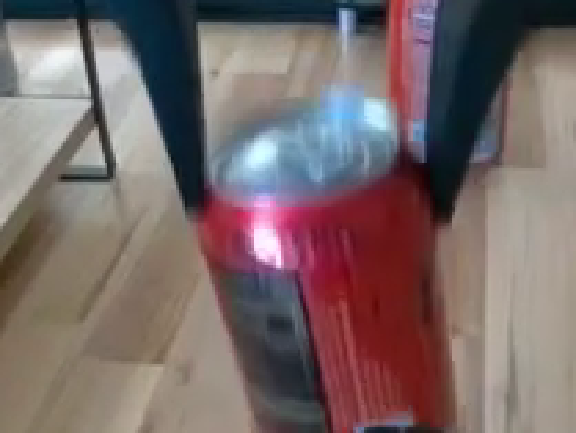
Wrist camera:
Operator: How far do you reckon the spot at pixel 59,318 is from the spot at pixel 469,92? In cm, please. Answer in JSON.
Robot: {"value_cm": 24.8}
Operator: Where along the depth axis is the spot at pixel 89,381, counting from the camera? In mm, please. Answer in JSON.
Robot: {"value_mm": 368}
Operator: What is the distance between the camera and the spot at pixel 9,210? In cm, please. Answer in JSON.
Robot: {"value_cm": 40.1}
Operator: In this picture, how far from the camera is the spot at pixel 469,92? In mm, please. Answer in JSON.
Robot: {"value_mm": 223}
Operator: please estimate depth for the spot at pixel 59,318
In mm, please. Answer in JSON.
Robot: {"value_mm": 406}
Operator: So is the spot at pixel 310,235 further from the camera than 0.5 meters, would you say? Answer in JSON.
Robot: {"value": false}
